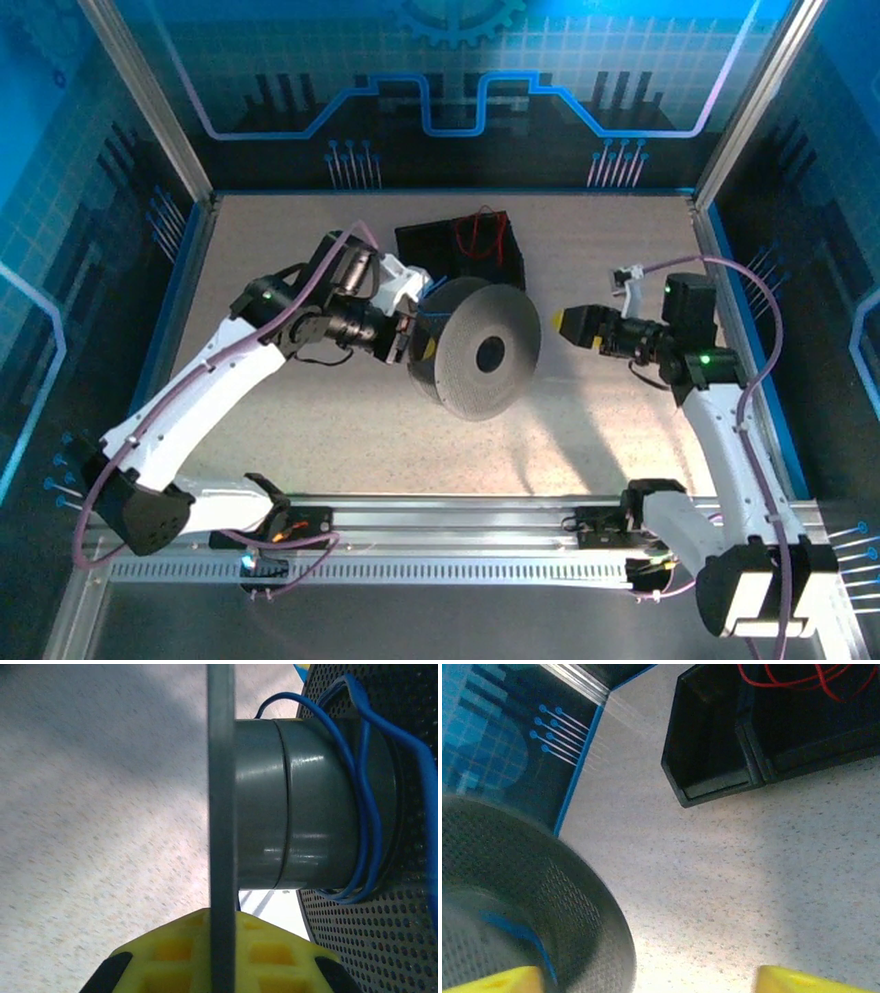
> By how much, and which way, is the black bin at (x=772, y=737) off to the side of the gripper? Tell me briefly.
Estimate: 13.5 centimeters right.
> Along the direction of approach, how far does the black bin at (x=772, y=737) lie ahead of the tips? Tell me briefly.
29.2 centimeters ahead.
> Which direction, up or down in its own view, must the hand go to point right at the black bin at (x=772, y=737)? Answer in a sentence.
The answer is up.
